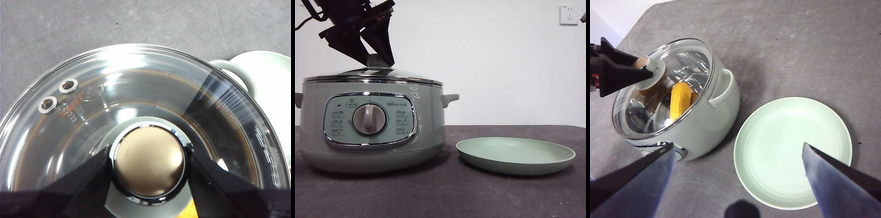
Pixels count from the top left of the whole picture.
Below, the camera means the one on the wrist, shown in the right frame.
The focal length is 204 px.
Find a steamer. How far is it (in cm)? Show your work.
Pixel: (708, 122)
Endpoints: (642, 150), (715, 60)
Apparent size = sqrt((715 - 642)^2 + (150 - 60)^2) = 116 px
Real size: about 20.8 cm
Distance from the camera = focal length * real size / apparent size = 204 * 20.8 / 116 = 36.6 cm
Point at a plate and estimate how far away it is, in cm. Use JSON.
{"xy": [792, 150], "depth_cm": 36.3}
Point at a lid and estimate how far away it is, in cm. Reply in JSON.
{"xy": [694, 59], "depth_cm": 45.3}
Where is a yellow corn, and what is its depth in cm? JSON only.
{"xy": [680, 99], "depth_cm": 43.4}
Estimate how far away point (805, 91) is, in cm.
41.7
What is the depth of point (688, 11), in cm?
82.4
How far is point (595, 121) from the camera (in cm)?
68.3
